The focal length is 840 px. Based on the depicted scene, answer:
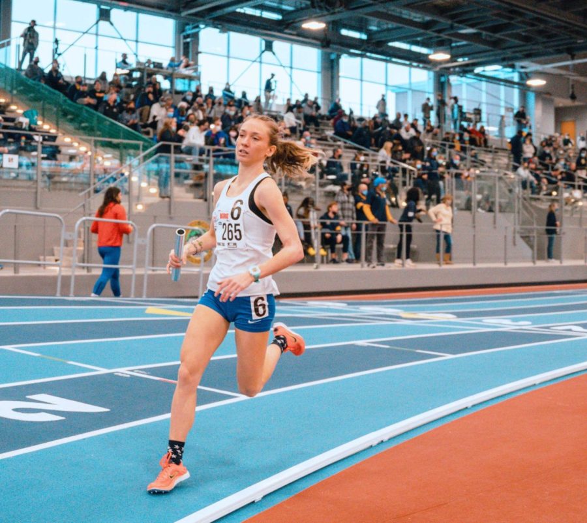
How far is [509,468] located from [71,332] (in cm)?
610

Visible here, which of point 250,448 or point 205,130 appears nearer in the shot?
point 250,448

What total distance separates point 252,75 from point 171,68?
32.8ft

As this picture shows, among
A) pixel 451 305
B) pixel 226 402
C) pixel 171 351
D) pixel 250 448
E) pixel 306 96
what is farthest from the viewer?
pixel 306 96

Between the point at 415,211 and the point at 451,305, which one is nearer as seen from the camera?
the point at 451,305

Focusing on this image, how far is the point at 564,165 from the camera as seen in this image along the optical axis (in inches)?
1411

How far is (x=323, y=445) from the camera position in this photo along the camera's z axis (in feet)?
18.0

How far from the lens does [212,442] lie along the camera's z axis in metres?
5.43

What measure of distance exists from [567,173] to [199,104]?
1732 cm

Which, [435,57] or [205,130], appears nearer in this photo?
[205,130]

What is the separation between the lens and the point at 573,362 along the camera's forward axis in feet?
30.2

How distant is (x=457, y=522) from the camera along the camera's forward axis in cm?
411

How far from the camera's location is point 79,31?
33.3 metres

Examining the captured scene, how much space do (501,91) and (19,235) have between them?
125 ft

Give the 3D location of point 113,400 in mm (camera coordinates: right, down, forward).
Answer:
(-1381, 1061, 6457)

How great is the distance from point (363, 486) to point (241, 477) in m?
0.68

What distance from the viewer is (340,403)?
6762mm

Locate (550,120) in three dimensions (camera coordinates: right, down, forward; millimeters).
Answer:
(15073, -8293, 49531)

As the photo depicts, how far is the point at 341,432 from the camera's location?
19.2 ft

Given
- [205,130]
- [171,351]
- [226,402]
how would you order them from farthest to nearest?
[205,130] > [171,351] > [226,402]

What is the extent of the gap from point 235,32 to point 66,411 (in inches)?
1300

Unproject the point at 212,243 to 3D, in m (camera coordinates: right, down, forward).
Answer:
(-0.50, -0.11, 5.23)

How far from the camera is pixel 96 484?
448cm
